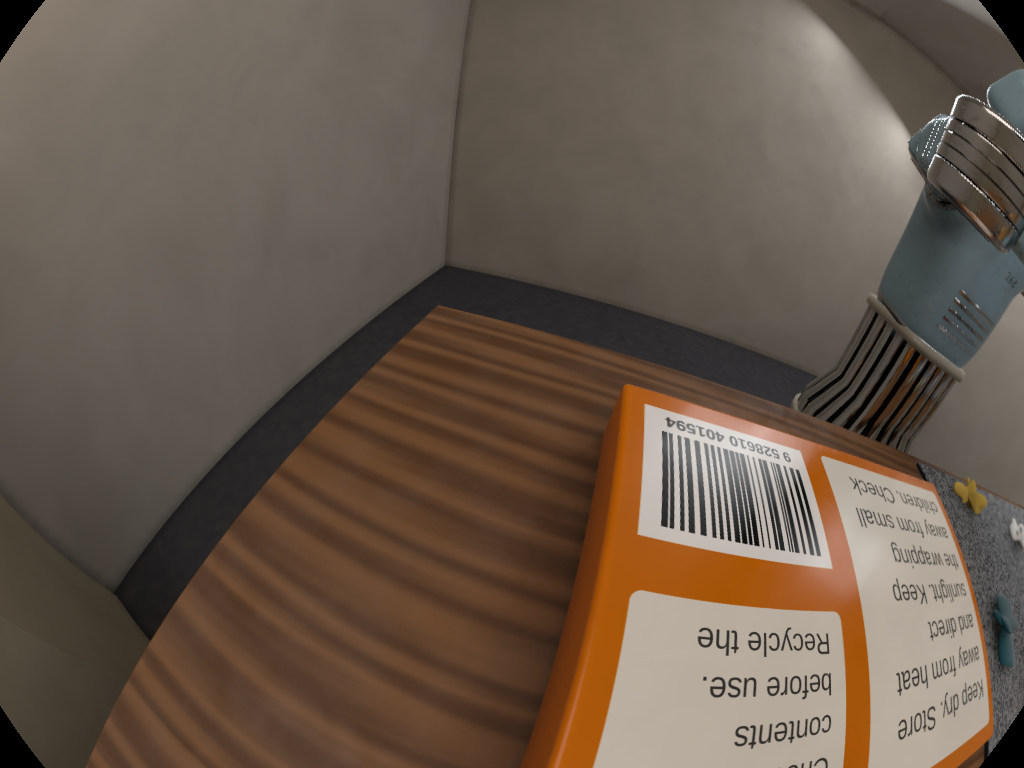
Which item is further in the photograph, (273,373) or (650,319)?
(650,319)

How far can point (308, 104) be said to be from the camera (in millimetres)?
810

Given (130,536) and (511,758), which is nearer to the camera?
(511,758)

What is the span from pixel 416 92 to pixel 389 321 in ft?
3.79

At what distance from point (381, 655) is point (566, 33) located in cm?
230.3

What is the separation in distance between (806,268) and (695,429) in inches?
89.02

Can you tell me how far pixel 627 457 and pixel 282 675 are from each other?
0.20 meters

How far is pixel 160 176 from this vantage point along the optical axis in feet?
1.55

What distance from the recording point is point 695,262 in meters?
1.84

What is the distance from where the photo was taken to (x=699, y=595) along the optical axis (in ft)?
0.39

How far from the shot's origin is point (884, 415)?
0.40 m

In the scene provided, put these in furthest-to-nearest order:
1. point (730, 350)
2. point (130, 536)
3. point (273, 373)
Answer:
point (730, 350) > point (273, 373) > point (130, 536)

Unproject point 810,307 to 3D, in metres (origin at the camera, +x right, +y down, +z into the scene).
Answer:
(1.858, -0.476, 1.701)

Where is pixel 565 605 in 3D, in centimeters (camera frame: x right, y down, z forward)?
(2.7, 11.1, 15.8)

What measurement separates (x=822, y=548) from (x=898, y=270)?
61.2cm

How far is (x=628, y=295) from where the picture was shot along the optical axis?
2.09 m

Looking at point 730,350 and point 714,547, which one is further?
point 730,350

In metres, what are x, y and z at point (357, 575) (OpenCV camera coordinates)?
(-0.078, 0.097, 0.155)

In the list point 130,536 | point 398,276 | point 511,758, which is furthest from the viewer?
point 398,276

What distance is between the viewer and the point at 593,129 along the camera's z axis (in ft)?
5.19

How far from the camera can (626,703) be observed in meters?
0.09

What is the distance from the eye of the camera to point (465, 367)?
299mm

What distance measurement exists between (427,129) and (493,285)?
1.00 metres
